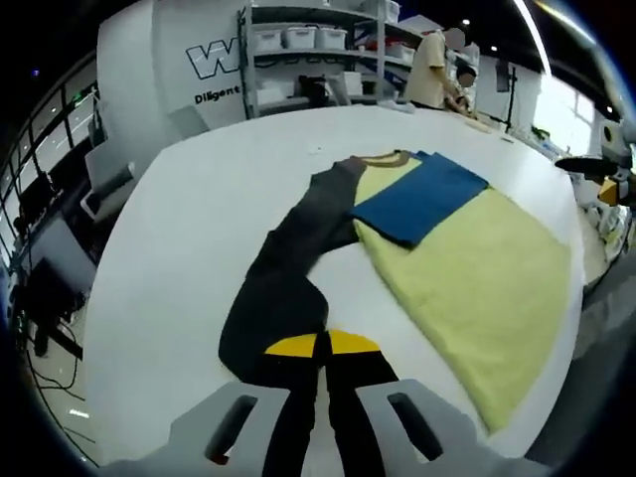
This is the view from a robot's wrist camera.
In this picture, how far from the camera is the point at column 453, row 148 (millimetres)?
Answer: Its depth is about 493 mm.
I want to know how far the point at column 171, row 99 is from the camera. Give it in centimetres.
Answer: The point at column 171, row 99 sits about 145.7 cm away.
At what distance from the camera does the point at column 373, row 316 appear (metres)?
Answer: The depth is 0.162 m.
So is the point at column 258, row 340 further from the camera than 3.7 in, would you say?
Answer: Yes.
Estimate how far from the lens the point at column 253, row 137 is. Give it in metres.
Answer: It's 0.556 m away.
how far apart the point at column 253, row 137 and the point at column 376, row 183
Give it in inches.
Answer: Best guess: 17.1 in.
